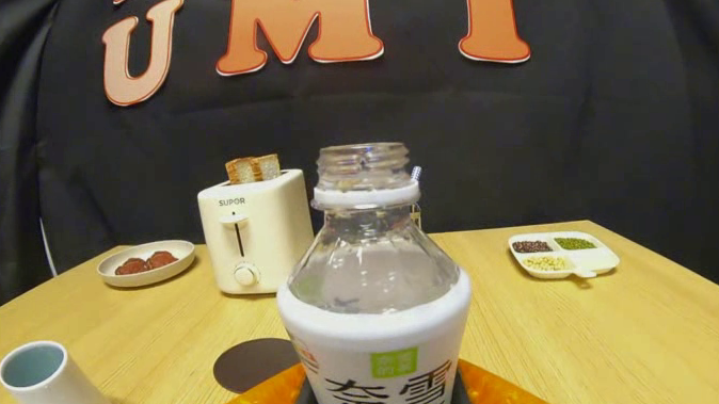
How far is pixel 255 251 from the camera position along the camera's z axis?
0.414 metres

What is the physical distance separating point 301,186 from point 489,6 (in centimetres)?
55.0

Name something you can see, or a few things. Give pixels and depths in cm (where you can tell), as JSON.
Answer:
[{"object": "bottle", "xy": [378, 344], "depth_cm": 8.4}, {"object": "dark round coaster", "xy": [255, 361], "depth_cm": 28.2}, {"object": "wooden table", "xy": [654, 344], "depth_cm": 21.2}, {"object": "black cloth wall", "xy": [654, 99], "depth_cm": 54.5}, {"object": "snack plate", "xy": [147, 262]}, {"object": "toaster", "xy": [255, 233], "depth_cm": 41.3}]

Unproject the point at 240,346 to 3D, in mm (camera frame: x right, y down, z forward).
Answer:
(-121, 163, 307)

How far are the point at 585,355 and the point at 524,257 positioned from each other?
8.56 inches

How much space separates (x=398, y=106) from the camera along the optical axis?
2.070 feet

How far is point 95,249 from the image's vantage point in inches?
32.28

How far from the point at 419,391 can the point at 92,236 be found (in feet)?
3.583

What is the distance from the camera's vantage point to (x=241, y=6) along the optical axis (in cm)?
62.2

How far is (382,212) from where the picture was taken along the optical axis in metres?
0.097

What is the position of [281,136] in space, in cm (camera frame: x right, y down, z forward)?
(-15.5, -14.7, 66.8)

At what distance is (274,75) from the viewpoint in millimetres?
644

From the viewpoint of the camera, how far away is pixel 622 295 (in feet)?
1.024

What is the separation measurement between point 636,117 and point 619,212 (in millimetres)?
249

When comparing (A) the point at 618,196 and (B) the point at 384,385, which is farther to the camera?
(A) the point at 618,196

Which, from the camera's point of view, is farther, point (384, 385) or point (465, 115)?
point (465, 115)

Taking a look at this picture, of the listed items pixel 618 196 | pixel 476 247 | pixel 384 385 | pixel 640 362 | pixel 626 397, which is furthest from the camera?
pixel 618 196

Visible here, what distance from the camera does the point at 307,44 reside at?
0.622 m
